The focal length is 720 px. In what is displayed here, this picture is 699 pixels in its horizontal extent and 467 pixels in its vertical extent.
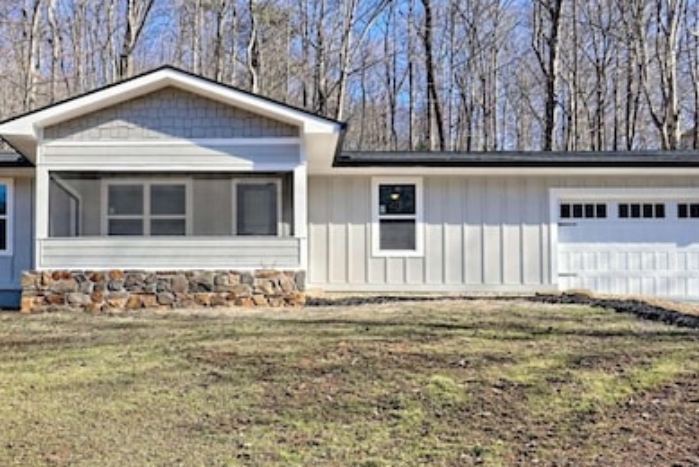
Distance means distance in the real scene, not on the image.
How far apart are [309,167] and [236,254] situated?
2.81m

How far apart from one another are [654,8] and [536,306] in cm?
1899

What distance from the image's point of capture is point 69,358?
6.87m

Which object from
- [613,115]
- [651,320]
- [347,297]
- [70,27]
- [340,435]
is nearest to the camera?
[340,435]

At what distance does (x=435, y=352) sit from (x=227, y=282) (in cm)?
491

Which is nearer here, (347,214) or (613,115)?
(347,214)

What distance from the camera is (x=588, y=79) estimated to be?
99.7 ft

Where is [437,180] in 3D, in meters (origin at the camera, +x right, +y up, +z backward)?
(1.58, 0.98, -13.42)

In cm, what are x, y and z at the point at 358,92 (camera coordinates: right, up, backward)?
(34, 588, -3014)

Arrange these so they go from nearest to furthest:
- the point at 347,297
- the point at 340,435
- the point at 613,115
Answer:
the point at 340,435
the point at 347,297
the point at 613,115

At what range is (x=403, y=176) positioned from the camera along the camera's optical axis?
1339 cm

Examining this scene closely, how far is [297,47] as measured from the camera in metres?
25.9

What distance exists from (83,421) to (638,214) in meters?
11.5

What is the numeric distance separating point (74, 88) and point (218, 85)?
16.4m

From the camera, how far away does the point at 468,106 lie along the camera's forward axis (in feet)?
100

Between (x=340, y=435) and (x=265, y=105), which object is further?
(x=265, y=105)

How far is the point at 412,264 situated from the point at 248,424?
28.9 ft

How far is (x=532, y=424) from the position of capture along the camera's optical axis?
16.0 ft

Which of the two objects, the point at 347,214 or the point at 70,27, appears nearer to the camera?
the point at 347,214

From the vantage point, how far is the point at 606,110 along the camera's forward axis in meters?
30.9

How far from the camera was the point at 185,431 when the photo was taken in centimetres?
461

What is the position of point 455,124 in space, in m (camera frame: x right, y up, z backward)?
(4.53, 4.72, -31.83)

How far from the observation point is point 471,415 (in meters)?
5.03
